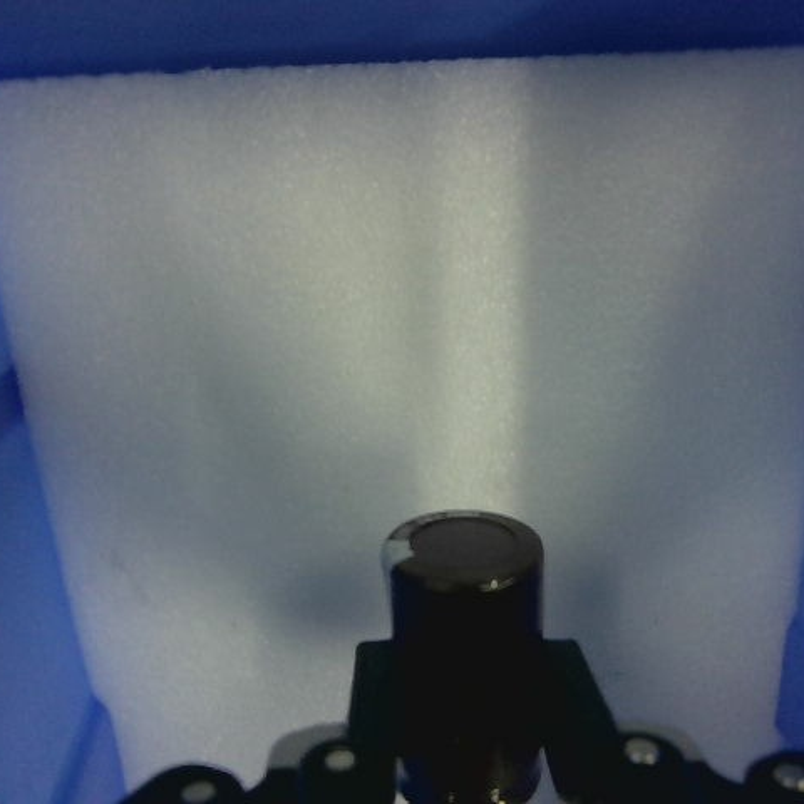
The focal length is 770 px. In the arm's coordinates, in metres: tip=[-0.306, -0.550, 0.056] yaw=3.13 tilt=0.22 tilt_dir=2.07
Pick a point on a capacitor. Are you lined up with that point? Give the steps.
Capacitor: at (463, 612)
Where the gripper would land: (467, 688)
Gap right in the picture ≈ -0.003 m
Gap up in the picture ≈ 0.027 m
Picture right, in the arm's axes = (cos(yaw), sin(yaw)) = (cos(3.13), sin(3.13)) = (-1.000, 0.012)
Picture up, in the arm's axes = (-sin(yaw), cos(yaw)) = (-0.012, -1.000)
Move = gap right × picture right + gap up × picture up = -0.003 × (-1.000, 0.012) + 0.027 × (-0.012, -1.000) = (0.003, -0.027) m
Target = tip + move = (-0.306, -0.550) + (0.003, -0.027) = (-0.303, -0.577) m
Distance to move = √(0.003² + (-0.027)²) = 0.027 m
Lined up (within 0.02 m)? 0.027 ≥ 0.02, so no
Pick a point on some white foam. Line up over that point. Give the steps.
White foam: at (374, 283)
Where the gripper would land: (467, 688)
Gap right in the picture ≈ -0.014 m
Gap up in the picture ≈ 0.078 m
Picture right, in the arm's axes = (cos(yaw), sin(yaw)) = (cos(3.13), sin(3.13)) = (-1.000, 0.012)
Picture up, in the arm's axes = (-sin(yaw), cos(yaw)) = (-0.012, -1.000)
Move = gap right × picture right + gap up × picture up = -0.014 × (-1.000, 0.012) + 0.078 × (-0.012, -1.000) = (0.013, -0.078) m
Target = tip + move = (-0.306, -0.550) + (0.013, -0.078) = (-0.293, -0.628) m
Distance to move = √(0.013² + (-0.078)²) = 0.079 m
Lined up already (within 0.02 m)? 0.079 ≥ 0.02, so no
